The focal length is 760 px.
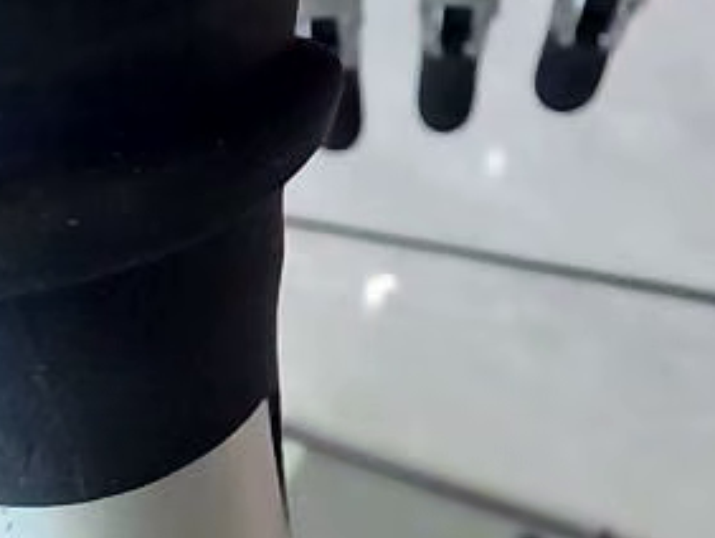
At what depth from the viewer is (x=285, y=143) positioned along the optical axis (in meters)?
0.063

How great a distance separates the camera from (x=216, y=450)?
7.9 cm

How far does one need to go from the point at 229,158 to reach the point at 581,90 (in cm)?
12.9

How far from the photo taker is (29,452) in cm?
7.2

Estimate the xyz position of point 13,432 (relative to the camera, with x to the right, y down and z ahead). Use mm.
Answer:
(-30, 14, 70)

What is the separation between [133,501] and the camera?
7.8 centimetres

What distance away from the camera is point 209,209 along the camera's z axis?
0.060 meters

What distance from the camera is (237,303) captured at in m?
0.071

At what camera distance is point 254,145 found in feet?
0.198

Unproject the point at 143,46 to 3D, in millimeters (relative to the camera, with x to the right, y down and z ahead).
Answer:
(-14, -15, 50)

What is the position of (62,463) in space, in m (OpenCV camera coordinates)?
(-0.027, 0.017, 0.073)

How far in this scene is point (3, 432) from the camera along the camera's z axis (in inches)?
2.76

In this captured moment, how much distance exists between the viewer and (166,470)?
3.03 inches
